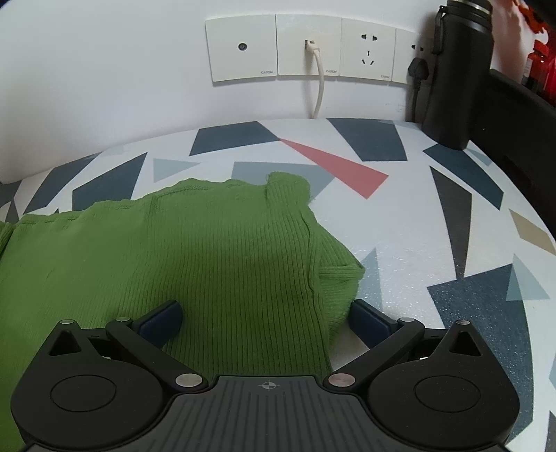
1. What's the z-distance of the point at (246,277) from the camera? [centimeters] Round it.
14
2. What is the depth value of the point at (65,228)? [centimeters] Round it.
20
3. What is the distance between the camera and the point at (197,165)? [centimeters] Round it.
27
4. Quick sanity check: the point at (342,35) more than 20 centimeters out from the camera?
Yes.
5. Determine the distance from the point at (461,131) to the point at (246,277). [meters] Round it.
0.37
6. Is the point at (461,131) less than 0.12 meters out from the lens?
No.
